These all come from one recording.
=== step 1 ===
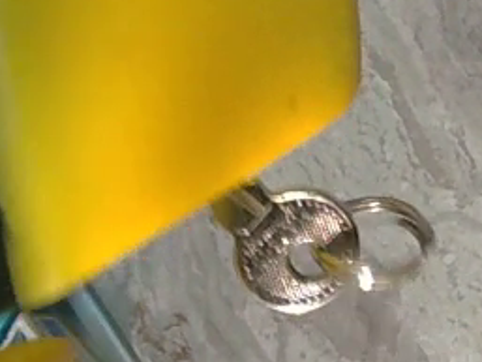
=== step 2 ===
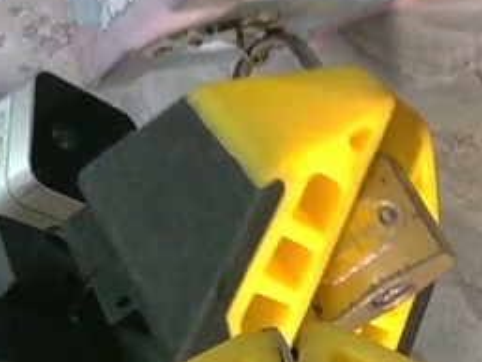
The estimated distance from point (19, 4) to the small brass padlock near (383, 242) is 63.9 cm.
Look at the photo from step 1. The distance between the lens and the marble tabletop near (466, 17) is 19.1 cm.
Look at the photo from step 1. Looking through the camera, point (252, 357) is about 23.0 cm away.
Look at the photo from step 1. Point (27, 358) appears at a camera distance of 8.7 cm.
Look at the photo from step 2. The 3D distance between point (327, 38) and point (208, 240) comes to 12.0 cm.
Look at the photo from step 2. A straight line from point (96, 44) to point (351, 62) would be 7.8 cm long.
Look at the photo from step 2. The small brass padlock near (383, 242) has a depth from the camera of 14.3 cm.
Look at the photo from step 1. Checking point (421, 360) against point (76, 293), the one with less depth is point (421, 360).
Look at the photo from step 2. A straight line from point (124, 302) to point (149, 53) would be 5.8 cm long.
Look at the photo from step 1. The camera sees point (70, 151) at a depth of 6.3 cm.
